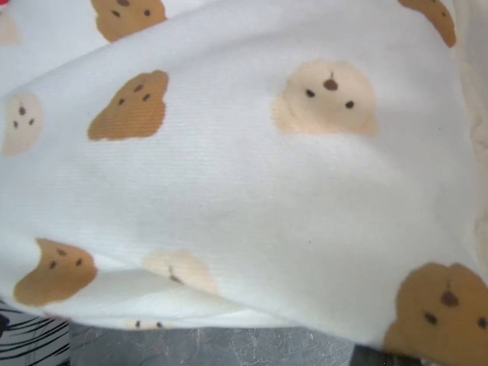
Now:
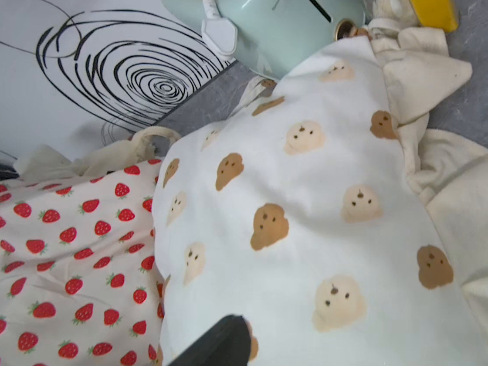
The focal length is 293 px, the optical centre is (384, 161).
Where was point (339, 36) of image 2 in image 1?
out of view
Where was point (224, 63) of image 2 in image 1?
out of view
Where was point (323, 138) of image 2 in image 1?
out of view
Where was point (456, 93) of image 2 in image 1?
out of view
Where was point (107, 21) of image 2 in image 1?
out of view
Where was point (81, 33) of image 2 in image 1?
out of view
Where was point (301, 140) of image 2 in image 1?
out of view
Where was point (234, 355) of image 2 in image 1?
on the gripper
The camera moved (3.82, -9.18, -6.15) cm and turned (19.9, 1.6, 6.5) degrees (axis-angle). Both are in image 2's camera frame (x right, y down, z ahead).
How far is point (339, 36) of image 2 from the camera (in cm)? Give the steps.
In image 1: out of view, so can't triangulate
Depth ≈ 35.9 cm
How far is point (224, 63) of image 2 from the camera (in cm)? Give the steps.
In image 1: out of view, so can't triangulate
Depth ≈ 59.3 cm
